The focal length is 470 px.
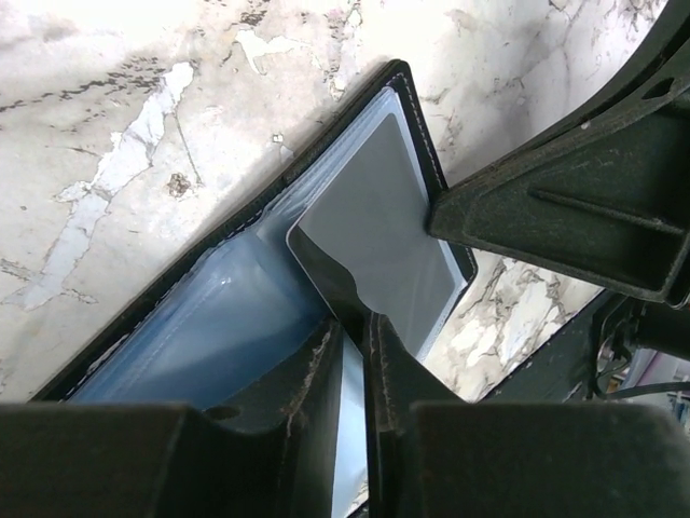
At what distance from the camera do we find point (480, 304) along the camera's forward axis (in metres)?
0.221

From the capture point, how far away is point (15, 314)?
0.317ft

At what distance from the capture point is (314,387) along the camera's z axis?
0.291ft

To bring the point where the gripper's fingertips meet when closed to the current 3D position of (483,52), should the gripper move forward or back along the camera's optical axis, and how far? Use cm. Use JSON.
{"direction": "forward", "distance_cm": 2.7}

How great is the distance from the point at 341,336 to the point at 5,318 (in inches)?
2.93

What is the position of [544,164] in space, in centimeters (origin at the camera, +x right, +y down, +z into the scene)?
(6.5, -3.1, 14.8)

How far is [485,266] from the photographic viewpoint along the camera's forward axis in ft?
0.707

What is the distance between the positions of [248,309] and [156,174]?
0.042 meters

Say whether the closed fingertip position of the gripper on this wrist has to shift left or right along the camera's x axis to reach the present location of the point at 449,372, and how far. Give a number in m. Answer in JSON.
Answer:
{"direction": "right", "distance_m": 0.045}

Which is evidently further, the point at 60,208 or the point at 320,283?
the point at 320,283

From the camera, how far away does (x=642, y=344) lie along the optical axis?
1.270ft

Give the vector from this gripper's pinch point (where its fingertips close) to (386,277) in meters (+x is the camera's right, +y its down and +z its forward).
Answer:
(0.011, -0.014, 0.013)

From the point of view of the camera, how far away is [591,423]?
3.2 cm

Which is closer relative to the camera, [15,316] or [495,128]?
[15,316]

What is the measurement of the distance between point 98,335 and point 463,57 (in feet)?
0.482

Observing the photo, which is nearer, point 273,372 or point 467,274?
point 273,372

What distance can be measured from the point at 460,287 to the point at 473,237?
0.140 feet

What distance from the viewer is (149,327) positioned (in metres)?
0.113

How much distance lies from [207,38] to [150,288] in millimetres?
59

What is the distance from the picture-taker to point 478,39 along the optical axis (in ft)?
0.563

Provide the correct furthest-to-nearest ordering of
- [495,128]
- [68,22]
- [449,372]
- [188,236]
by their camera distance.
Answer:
[449,372] → [495,128] → [188,236] → [68,22]

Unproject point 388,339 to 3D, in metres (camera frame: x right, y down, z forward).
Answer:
(0.011, 0.020, 0.116)

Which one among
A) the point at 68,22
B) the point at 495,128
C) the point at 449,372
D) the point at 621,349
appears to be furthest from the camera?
the point at 621,349

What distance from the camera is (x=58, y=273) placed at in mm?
100

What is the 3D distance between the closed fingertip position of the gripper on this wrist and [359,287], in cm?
1.2

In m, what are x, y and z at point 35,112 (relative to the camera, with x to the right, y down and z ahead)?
(-0.058, -0.027, 0.091)

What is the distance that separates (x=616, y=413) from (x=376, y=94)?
0.411 feet
